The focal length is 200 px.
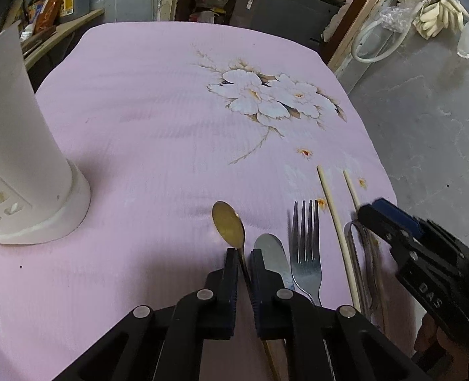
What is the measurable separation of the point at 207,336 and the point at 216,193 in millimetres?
95

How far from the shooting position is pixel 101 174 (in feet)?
0.427

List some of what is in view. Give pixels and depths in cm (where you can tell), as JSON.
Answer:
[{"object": "gold spoon", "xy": [228, 226], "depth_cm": 13.0}, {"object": "fork", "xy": [305, 237], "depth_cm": 14.1}, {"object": "butter knife", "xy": [270, 252], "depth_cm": 13.0}, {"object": "white utensil holder", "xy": [24, 157]}]

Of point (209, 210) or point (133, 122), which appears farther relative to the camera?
point (133, 122)

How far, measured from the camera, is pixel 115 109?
160mm

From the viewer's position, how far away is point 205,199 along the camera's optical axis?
138 millimetres

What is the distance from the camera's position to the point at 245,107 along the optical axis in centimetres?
19.7

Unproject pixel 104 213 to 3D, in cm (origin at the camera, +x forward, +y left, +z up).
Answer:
(11.8, 8.9, -1.4)

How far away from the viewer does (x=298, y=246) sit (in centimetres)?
13.6

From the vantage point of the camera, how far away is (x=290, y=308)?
6.6 centimetres

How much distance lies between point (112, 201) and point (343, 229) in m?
0.179

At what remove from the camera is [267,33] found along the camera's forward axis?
848 mm

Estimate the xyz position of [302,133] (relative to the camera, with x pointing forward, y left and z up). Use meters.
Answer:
(0.196, -0.069, 0.059)

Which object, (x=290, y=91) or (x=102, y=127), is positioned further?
(x=290, y=91)

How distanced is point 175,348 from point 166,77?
23.9 centimetres

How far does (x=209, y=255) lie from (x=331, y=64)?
0.950 m

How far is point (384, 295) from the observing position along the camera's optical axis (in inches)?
5.07

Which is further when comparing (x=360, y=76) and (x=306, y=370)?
(x=360, y=76)
